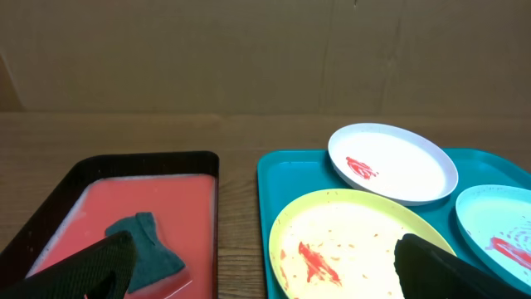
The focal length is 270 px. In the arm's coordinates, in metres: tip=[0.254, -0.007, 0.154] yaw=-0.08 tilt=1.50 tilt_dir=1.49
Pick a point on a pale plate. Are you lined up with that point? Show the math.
Pale plate: pixel (390, 162)
Where the gripper would land if lowered straight down: below the picture
Gap right in the picture ≈ 0.206 m
Gap up in the picture ≈ 0.301 m
Picture right, in the arm's axes = (cos(yaw), sin(yaw)) = (cos(-0.08), sin(-0.08)) = (0.997, -0.080)
Picture up, in the arm's axes = (-sin(yaw), cos(yaw)) = (0.080, 0.997)
Move = gap right × picture right + gap up × picture up = 0.206 × (0.997, -0.080) + 0.301 × (0.080, 0.997) = (0.229, 0.284) m
New position = tip + move = (0.254, -0.007) + (0.229, 0.284) = (0.483, 0.277) m
Distance to move = √(0.229² + 0.284²) = 0.365 m
Lined up (within 0.02 m)? 0.365 ≥ 0.02, so no
